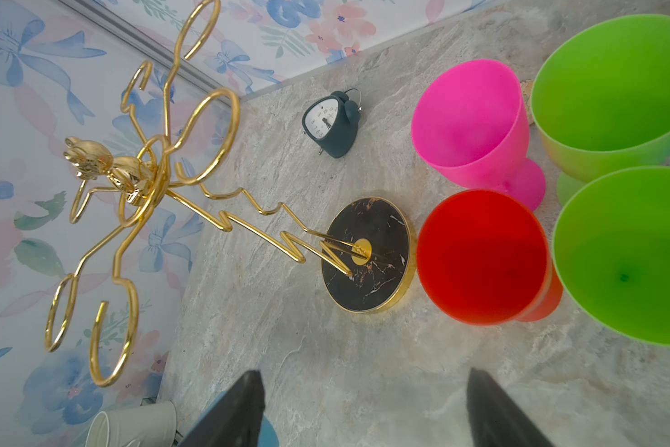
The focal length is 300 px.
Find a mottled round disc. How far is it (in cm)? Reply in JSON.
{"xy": [370, 219], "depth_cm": 43.7}
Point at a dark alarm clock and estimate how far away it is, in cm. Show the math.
Pixel: (331, 119)
Edge pixels: (319, 99), (356, 134)
Apparent span = sqrt((356 - 319)^2 + (134 - 99)^2) = 51 px
Real span: about 8.8 cm
Depth = focal length * real span / apparent span = 300 * 8.8 / 51 = 51.8 cm
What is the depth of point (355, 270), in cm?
42.9
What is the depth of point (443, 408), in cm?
33.6
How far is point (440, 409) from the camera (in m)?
0.337
